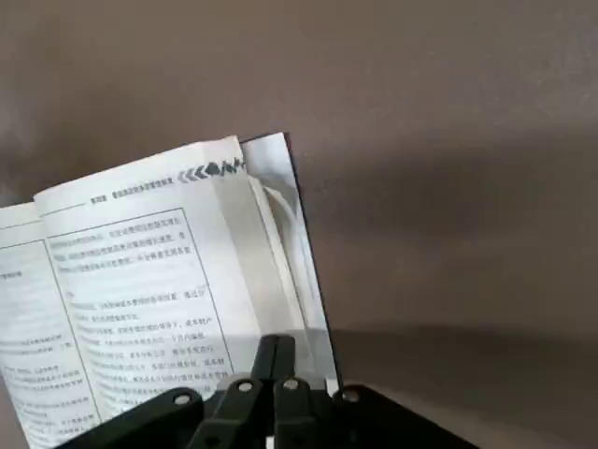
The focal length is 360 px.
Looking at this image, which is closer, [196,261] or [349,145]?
[349,145]

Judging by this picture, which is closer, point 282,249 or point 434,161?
point 434,161

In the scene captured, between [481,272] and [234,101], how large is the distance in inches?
4.49

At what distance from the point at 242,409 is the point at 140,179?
0.343 feet

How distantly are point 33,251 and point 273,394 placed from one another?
0.617 feet

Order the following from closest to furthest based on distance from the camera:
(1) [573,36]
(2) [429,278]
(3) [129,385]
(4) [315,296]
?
(1) [573,36] → (2) [429,278] → (4) [315,296] → (3) [129,385]

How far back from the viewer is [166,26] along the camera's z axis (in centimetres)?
16.0

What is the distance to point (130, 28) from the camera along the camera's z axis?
0.562 feet

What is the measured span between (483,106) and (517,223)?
3.6cm

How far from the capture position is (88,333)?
196mm

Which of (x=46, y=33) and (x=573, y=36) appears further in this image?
(x=46, y=33)

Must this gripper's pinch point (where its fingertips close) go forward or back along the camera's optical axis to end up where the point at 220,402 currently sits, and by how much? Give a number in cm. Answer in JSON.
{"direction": "back", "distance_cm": 5.5}

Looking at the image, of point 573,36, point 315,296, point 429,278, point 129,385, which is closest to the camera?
point 573,36

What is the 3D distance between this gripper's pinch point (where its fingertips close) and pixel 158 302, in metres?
0.06

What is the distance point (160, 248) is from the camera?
0.16m

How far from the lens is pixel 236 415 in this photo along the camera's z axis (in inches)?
3.69

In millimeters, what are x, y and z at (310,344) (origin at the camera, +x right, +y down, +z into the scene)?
(4, 49, 150)

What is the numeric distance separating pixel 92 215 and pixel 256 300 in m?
0.09

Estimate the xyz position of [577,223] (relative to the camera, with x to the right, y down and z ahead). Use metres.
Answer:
(0.078, -0.001, 0.100)

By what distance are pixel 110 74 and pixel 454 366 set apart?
208mm

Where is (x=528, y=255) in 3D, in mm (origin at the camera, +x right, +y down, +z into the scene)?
(69, 9, 108)

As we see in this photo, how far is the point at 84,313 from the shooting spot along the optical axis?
19.2 cm

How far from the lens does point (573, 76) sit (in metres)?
0.09

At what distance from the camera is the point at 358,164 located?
0.13m

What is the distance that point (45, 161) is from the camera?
240mm

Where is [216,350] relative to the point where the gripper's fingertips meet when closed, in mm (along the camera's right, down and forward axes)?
(-29, 1, 5)

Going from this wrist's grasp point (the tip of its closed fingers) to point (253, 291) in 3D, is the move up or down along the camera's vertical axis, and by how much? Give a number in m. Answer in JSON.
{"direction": "up", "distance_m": 0.028}
